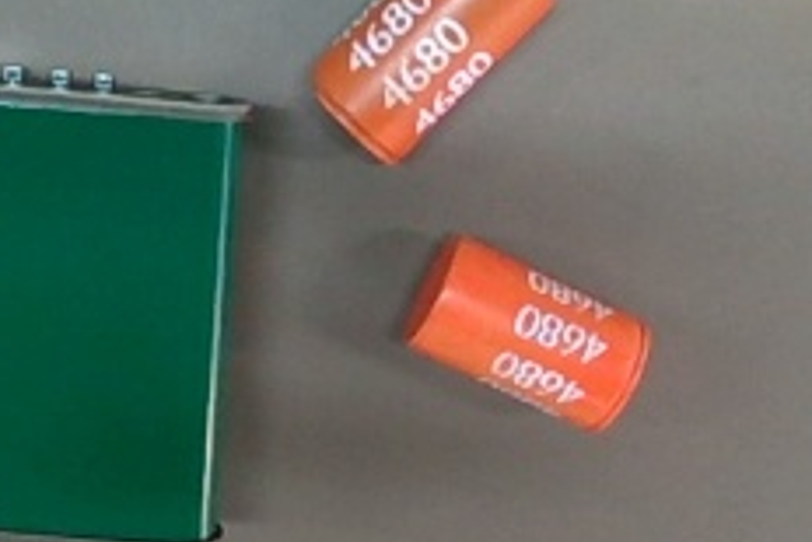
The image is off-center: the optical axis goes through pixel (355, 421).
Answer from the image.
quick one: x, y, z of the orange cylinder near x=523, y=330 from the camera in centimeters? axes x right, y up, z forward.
(6.0, 3.3, 49.0)
